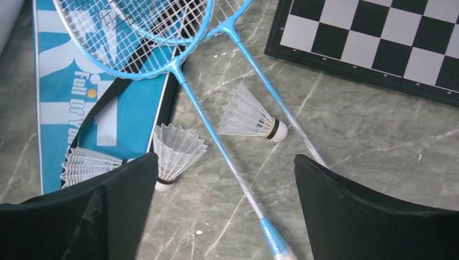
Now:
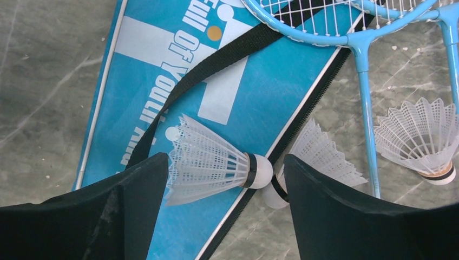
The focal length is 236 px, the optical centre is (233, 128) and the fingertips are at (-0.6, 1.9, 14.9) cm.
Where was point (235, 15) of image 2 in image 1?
[101, 78]
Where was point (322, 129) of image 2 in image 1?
[185, 127]
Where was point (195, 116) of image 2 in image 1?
[96, 146]
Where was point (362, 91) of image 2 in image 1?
[189, 96]
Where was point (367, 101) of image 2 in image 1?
[194, 101]
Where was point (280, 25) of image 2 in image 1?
[125, 74]
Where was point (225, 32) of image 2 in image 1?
[98, 90]
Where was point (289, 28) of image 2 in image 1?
[131, 74]
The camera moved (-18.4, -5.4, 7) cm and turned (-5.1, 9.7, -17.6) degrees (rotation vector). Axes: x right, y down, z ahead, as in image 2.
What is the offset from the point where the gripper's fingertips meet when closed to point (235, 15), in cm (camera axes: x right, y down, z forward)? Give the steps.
In image 1: (101, 78)
Lens distortion: small
Corrected for the turn = (101, 78) rotated by (5.1, -9.7, 17.6) degrees = (67, -2)
Disparity in x = 67 − 235 = -168 px
Pixels from centre = 67 − 233 = -166 px
Depth = (focal length × move right − pixels from centre × move ahead) ÷ disparity = (236 × (-18.4) − (-166) × 7) ÷ (-168) = (-4342.4 − (-1162)) ÷ (-168) = -3180.4 ÷ (-168) = 18.9 cm
Right of the camera ≈ 0.1 cm
Down from the camera ≈ -9.2 cm
Offset = (right, down, depth) − fingertips = (0.1, -9.2, 18.9) − (-0.6, 1.9, 14.9) = (0.7, -11.1, 4.0) cm
Is that point where the fingertips would close? no
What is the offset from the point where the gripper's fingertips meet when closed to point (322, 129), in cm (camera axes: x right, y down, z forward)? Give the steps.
In image 1: (185, 127)
Lens distortion: small
Corrected for the turn = (185, 127) rotated by (5.1, -9.7, 17.6) degrees = (148, 84)
Disparity in x = 148 − 322 = -174 px
Pixels from centre = 148 − 233 = -85 px
Depth = (focal length × move right − pixels from centre × move ahead) ÷ disparity = (236 × (-18.4) − (-85) × 7) ÷ (-174) = (-4342.4 − (-595)) ÷ (-174) = -3747.4 ÷ (-174) = 21.5 cm
Right of the camera = (x − centre x) × depth ÷ focal length = (322 − 233) × 21.5 ÷ 236 = 8.1 cm
Down from the camera = (y − centre y) × depth ÷ focal length = (129 − 128) × 21.5 ÷ 236 = 0.1 cm
Offset = (right, down, depth) − fingertips = (8.1, 0.1, 21.5) − (-0.6, 1.9, 14.9) = (8.7, -1.8, 6.6) cm
Is that point where the fingertips would close? no
